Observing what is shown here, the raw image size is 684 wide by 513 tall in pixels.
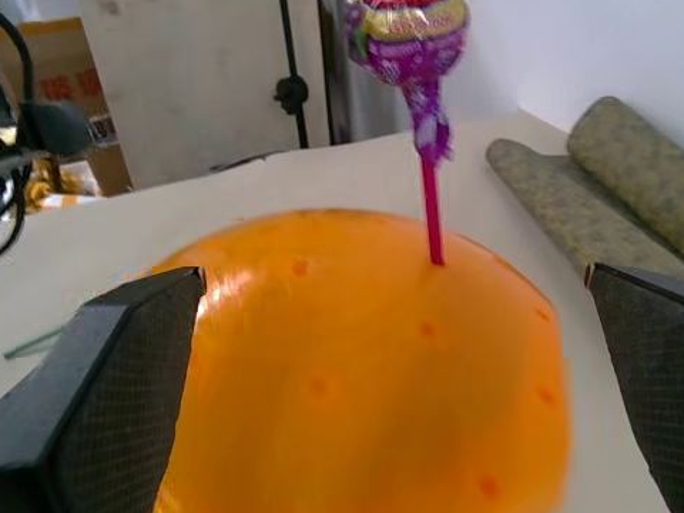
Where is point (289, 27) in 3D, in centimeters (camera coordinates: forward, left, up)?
(102.5, 9.5, 42.0)

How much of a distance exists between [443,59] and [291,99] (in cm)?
99.8

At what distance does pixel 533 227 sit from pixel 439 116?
1.352 ft

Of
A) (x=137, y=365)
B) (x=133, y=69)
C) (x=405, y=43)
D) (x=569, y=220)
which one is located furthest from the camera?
(x=133, y=69)

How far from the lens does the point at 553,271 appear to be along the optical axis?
445 mm

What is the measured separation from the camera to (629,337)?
0.286 ft

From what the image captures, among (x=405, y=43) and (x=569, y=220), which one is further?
(x=569, y=220)

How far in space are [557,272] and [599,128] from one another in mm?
226

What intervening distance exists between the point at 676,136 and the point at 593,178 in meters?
0.088

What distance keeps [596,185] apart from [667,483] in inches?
21.78

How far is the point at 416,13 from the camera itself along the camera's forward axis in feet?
0.349

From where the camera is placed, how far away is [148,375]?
0.079 metres

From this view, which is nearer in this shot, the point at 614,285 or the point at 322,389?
the point at 614,285

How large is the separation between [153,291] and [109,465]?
2.6 cm

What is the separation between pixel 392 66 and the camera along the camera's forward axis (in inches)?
4.42

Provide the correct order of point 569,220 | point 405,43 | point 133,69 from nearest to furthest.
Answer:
point 405,43 < point 569,220 < point 133,69

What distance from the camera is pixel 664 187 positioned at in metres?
0.480

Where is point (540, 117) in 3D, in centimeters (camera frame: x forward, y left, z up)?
(74.2, -27.0, 18.9)

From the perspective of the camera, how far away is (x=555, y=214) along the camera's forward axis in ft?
1.564

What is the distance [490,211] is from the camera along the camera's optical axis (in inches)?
21.26

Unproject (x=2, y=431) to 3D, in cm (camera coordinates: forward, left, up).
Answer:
(6.0, 3.5, -1.8)

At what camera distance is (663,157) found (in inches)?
19.54

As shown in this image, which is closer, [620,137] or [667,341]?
[667,341]
